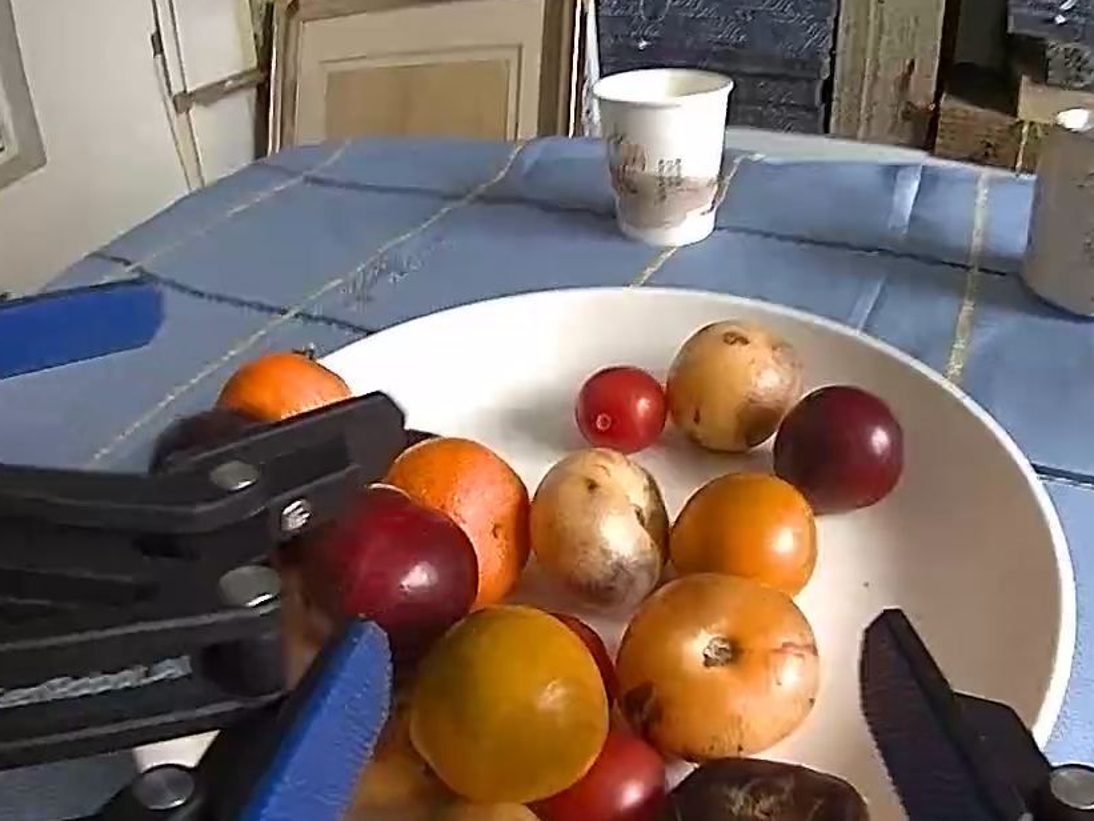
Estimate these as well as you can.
Going straight to the paper cup from the dark fruit near (x=840, y=445), does the wrist move toward the image's right or left side? left
If I tell someone to run a cable straight from the camera to one object, which needs less cable, the small red tomato near (x=618, y=403) or the paper cup? the small red tomato
Between saying the dark fruit near (x=840, y=445) is on the photo's right and saying it is on the photo's left, which is accurate, the first or the second? the first
Sorting objects by depth in ascending order, with depth measured from the camera, which comes last, the small red tomato near (x=618, y=403) or the paper cup? the paper cup
